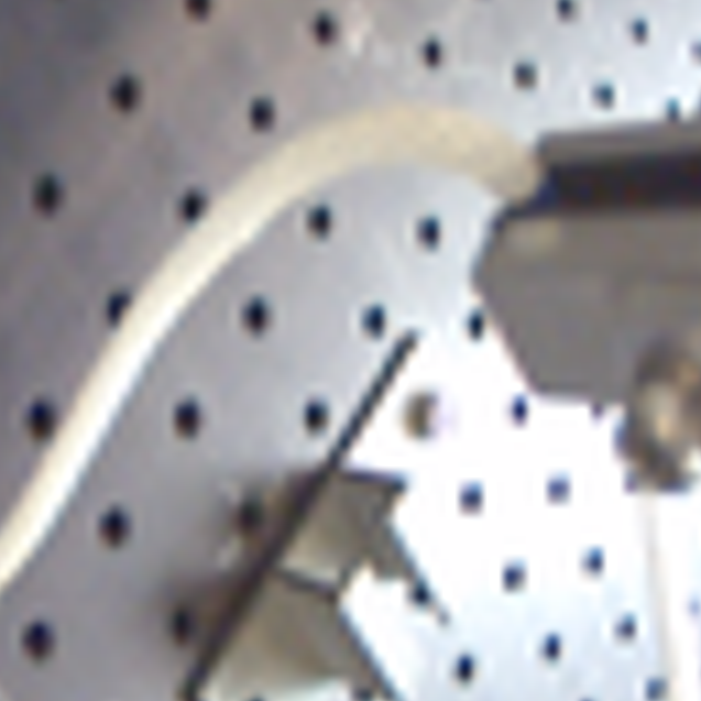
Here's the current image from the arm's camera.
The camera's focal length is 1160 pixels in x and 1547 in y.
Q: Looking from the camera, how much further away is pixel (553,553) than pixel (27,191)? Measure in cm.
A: By about 9.9 centimeters.
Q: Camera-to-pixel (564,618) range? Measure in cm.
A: Pixel (564,618) sits about 32.5 centimeters away.
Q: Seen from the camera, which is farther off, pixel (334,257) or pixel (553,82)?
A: I'd go with pixel (553,82).
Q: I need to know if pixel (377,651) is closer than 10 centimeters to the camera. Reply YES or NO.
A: NO
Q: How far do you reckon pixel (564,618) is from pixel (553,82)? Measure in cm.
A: They're about 11.5 centimeters apart.
